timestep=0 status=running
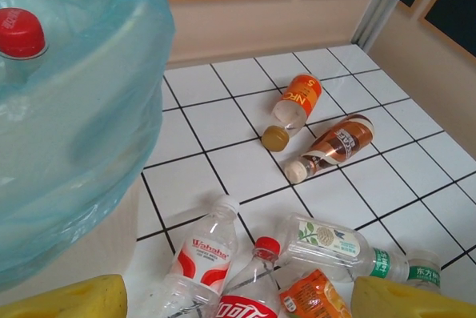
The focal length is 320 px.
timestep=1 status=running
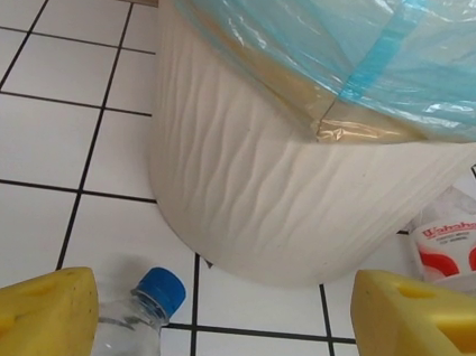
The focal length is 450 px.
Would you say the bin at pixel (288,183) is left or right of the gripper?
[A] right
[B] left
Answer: A
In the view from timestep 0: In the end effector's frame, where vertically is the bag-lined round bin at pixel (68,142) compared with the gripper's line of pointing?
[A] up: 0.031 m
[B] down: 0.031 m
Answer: A
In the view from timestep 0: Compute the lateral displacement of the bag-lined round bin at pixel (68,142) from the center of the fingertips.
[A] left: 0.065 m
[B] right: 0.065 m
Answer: A
